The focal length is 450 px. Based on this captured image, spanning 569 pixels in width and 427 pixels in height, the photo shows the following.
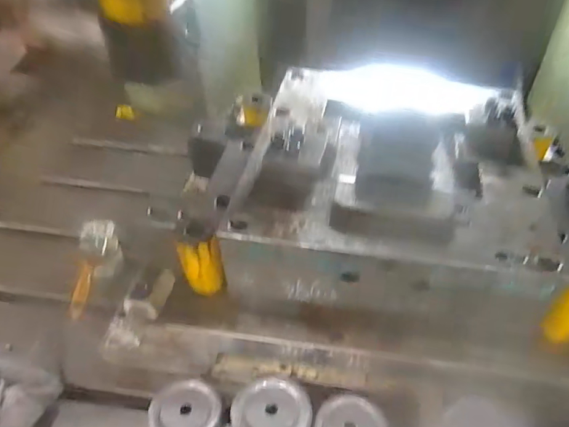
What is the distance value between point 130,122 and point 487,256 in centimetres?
92.6

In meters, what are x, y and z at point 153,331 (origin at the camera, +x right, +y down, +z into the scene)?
(-0.162, 0.149, 0.562)

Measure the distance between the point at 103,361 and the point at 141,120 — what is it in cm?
66.3

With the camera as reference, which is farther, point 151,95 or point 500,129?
point 151,95

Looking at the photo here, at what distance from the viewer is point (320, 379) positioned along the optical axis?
0.606 m

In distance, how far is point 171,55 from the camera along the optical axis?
1.158 m

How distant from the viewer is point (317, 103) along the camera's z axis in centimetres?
69.7

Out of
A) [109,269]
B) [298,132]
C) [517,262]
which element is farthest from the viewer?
[109,269]

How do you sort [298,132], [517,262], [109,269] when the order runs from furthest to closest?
[109,269] > [298,132] > [517,262]

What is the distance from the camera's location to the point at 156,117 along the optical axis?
3.813 feet

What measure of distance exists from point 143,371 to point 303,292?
11.23 inches

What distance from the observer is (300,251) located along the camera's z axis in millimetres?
496

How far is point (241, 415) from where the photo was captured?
0.534 meters

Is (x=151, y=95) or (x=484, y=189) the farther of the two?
(x=151, y=95)

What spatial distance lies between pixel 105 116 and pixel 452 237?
0.894m

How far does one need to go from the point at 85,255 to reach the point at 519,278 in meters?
0.643

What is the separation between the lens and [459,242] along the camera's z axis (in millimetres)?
481

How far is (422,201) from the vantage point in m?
0.517

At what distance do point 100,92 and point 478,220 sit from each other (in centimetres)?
92.8

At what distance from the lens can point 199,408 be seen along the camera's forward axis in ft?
1.942

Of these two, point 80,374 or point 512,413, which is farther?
point 80,374

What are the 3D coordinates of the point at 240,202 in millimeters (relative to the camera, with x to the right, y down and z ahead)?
(-49, -11, 531)

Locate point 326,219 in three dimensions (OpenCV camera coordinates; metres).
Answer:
(0.049, 0.008, 0.508)
